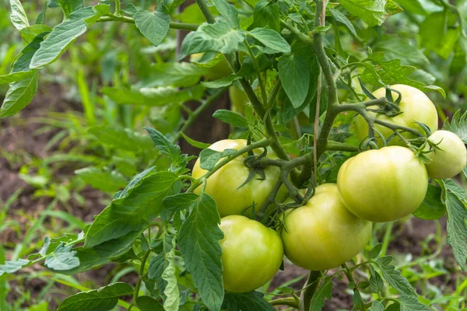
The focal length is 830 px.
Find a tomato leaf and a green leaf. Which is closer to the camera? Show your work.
Tomato leaf: at (394, 276), depth ≈ 67.7 cm
Green leaf: at (152, 95), depth ≈ 95.5 cm
Comparison: 67.7 < 95.5
Closer: tomato leaf
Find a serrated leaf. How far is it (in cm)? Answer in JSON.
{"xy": [132, 207], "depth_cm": 61.4}
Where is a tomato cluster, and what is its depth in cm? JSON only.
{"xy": [330, 202], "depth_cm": 62.6}
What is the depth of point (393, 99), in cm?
63.9
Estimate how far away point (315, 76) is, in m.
0.667
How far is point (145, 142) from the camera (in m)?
0.990
